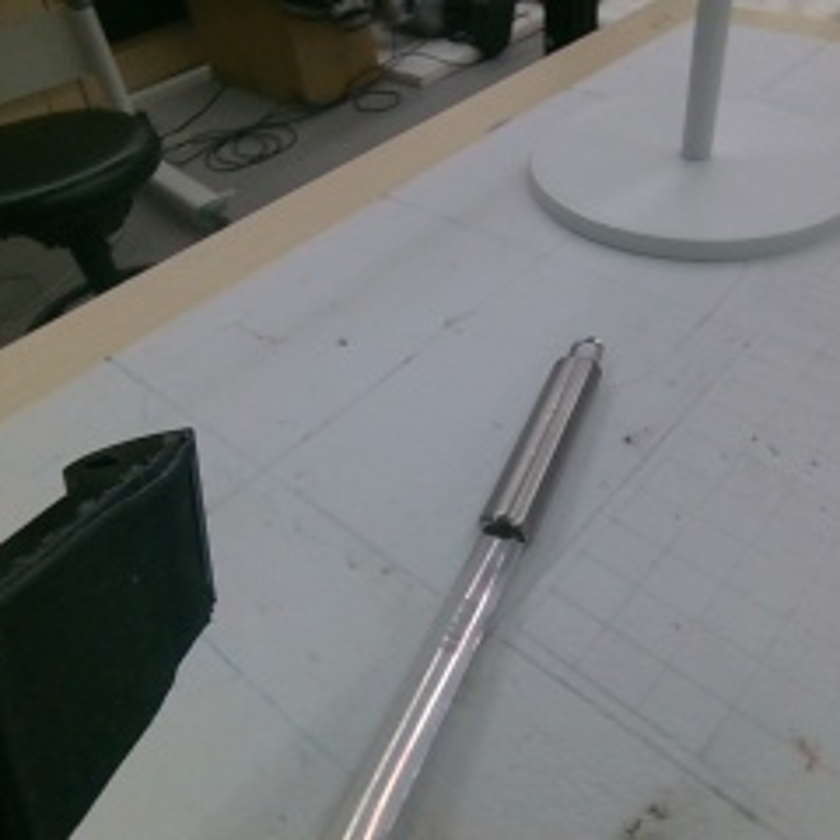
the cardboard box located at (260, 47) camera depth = 213.9 cm
